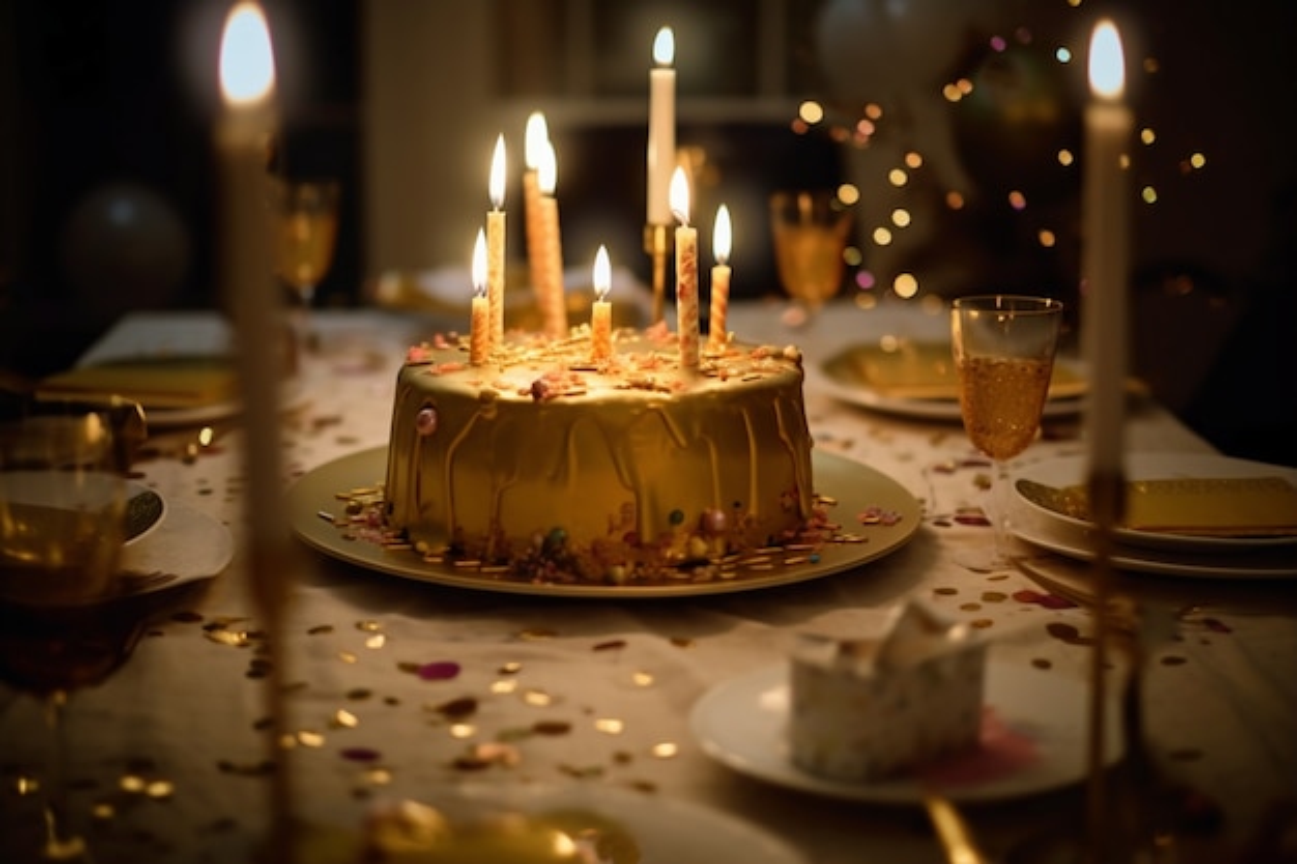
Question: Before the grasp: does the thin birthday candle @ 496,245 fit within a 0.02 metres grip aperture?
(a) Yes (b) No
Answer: (a)

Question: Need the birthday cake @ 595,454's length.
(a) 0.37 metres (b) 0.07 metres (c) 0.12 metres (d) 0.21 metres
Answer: (d)

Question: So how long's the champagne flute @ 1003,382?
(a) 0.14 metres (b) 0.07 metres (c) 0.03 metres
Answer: (a)

